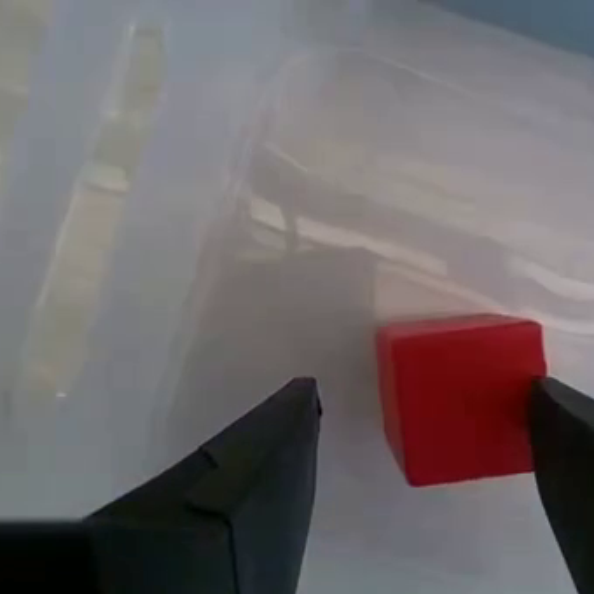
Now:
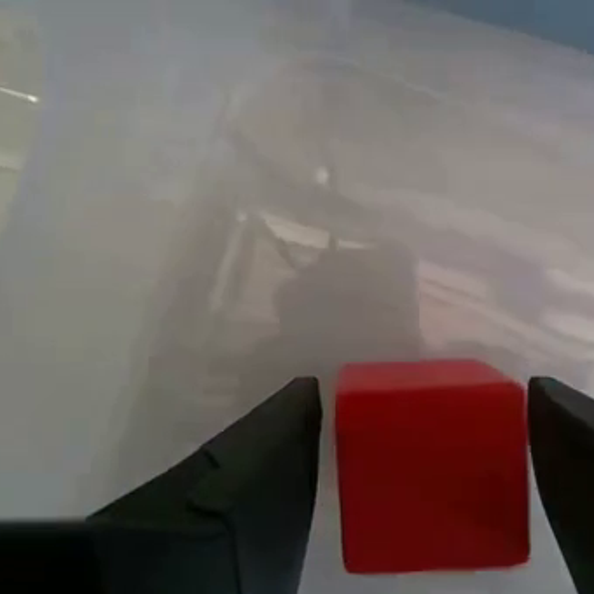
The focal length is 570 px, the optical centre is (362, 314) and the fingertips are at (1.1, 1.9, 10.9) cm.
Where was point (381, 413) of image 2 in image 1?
[427, 353]
